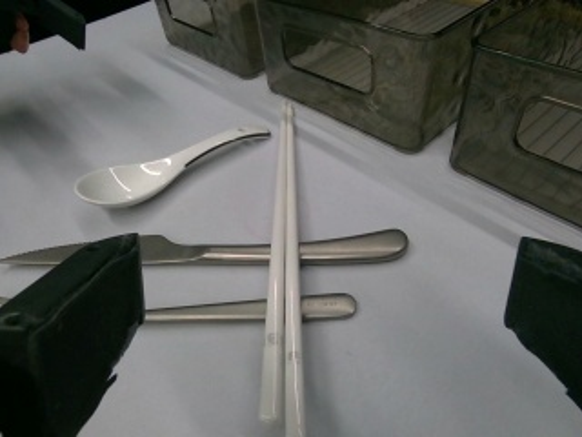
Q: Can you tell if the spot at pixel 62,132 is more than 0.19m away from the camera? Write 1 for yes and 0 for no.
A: 1
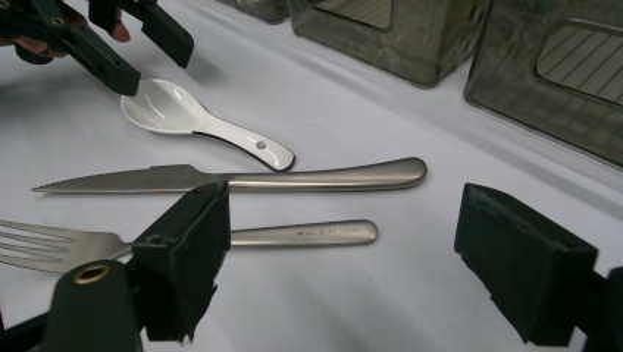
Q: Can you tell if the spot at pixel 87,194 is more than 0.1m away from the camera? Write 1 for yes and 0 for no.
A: 1
